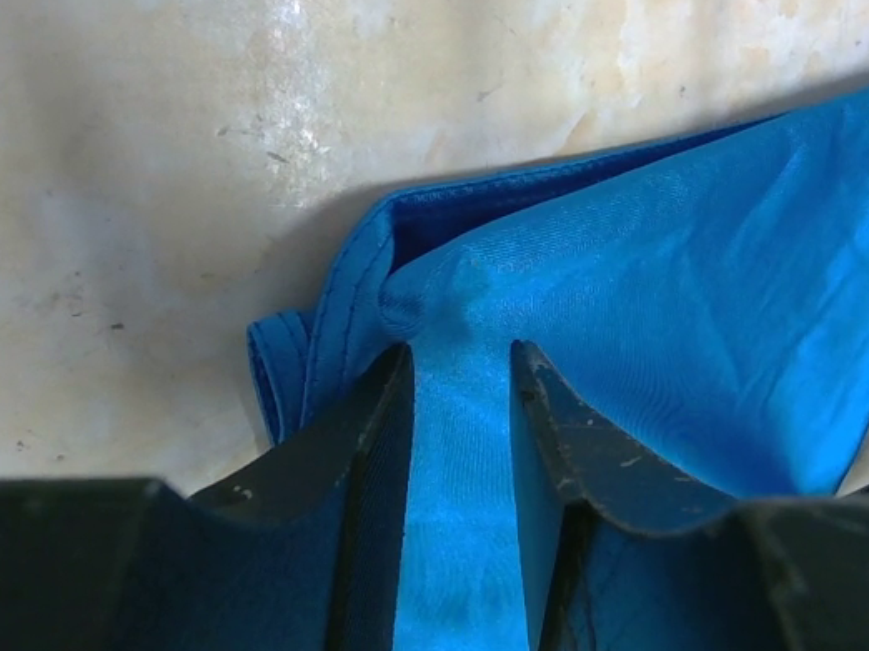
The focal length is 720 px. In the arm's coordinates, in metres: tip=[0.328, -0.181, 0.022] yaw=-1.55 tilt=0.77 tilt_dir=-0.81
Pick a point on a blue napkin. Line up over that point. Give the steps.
Blue napkin: pixel (700, 262)
Where the gripper would land: (440, 346)
Gap right in the picture ≈ 0.089 m
Gap up in the picture ≈ -0.001 m
Picture right, in the arm's axes = (cos(yaw), sin(yaw)) = (cos(-1.55), sin(-1.55)) = (0.021, -1.000)
Picture up, in the arm's axes = (-sin(yaw), cos(yaw)) = (1.000, 0.021)
Move = gap right × picture right + gap up × picture up = 0.089 × (0.021, -1.000) + (-0.001) × (1.000, 0.021) = (0.001, -0.089) m
Goal = tip + move = (0.328, -0.181) + (0.001, -0.089) = (0.329, -0.270) m
Distance to move = √(0.001² + (-0.089)²) = 0.089 m
Lined up to begin with (within 0.02 m)? 0.089 ≥ 0.02, so no
